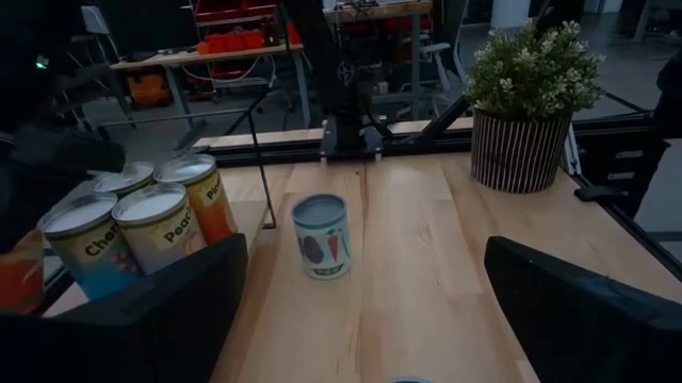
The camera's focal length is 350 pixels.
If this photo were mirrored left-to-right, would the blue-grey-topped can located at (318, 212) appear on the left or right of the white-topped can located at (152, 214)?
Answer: left
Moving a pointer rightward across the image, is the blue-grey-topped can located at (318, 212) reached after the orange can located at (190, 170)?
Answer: yes
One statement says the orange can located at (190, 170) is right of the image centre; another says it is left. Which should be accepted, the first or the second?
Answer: the second
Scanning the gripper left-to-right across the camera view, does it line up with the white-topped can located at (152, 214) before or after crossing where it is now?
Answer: before
